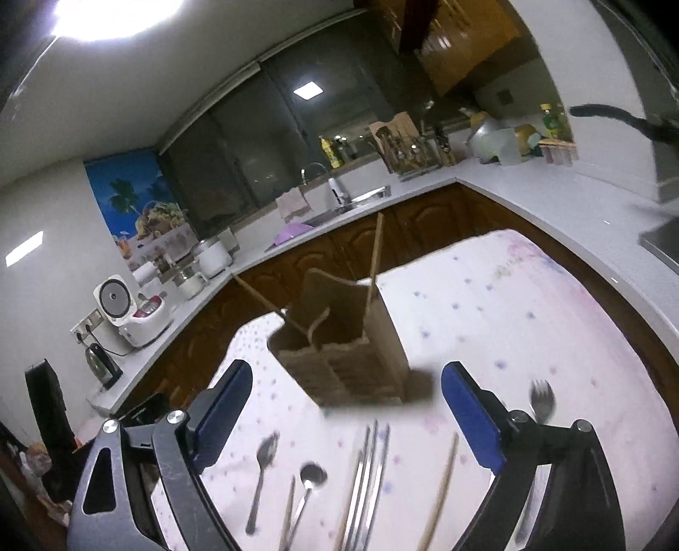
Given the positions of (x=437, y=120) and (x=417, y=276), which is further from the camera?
(x=437, y=120)

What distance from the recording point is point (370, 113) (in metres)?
1.57

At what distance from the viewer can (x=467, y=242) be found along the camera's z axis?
1.788ft

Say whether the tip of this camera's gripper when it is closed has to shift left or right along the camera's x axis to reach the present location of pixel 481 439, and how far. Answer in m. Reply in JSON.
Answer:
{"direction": "right", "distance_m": 0.045}

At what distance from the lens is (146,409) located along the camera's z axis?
152 millimetres

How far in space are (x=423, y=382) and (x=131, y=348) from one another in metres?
1.65

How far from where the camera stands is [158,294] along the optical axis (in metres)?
1.50

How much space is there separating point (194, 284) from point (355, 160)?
1.35 meters

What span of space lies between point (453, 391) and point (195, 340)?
136.8 cm

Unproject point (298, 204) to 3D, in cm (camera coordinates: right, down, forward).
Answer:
(-33.8, -62.7, 181.3)

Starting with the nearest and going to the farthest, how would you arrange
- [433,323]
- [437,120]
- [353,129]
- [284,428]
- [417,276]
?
[284,428], [433,323], [417,276], [437,120], [353,129]

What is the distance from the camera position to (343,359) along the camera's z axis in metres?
0.29

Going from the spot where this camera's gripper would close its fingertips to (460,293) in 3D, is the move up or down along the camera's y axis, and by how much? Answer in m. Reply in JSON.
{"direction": "up", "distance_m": 0.033}

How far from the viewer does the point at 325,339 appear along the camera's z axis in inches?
12.18

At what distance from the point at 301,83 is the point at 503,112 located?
4.779ft

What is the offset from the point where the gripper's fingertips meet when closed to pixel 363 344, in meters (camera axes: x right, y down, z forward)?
(0.019, 0.020, 0.142)

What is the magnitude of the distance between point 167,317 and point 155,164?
1.75 metres

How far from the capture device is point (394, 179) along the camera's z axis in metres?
1.62

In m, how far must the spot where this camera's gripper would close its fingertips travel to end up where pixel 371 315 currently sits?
0.15

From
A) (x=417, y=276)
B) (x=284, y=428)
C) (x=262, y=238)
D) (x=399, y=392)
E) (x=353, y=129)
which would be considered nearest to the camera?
(x=399, y=392)

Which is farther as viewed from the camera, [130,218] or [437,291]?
[130,218]

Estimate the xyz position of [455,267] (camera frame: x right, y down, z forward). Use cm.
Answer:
(23.0, -4.9, 50.9)

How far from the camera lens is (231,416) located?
8.7 cm

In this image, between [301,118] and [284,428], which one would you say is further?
[301,118]

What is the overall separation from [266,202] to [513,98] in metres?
1.96

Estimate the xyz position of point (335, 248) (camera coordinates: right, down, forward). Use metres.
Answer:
(-0.046, -0.226, 1.379)

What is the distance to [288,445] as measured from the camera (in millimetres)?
323
